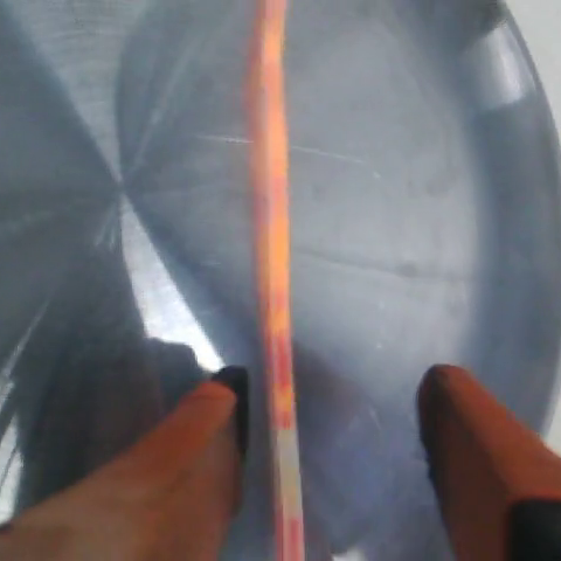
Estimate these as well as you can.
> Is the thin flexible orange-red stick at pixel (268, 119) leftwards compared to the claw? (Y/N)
Y
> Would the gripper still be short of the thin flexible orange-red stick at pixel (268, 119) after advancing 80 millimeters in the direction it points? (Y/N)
N
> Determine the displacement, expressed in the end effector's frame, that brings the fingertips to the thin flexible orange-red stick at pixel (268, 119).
left by 20 millimeters / up by 51 millimeters / forward by 64 millimeters
